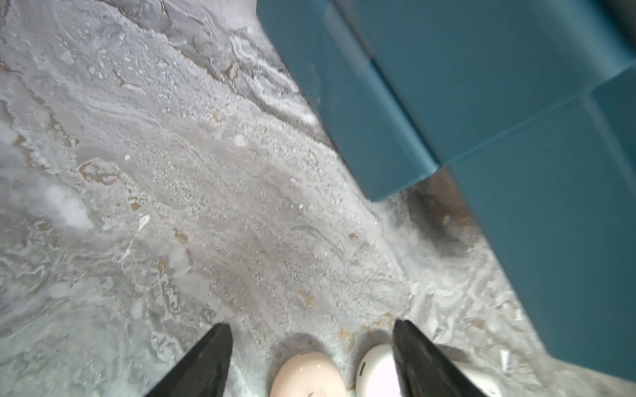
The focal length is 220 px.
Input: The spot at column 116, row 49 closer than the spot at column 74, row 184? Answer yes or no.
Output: No
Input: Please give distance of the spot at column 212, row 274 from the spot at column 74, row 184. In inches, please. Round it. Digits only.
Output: 4
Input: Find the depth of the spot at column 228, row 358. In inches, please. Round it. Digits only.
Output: 4
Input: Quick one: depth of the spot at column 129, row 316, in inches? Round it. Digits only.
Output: 5
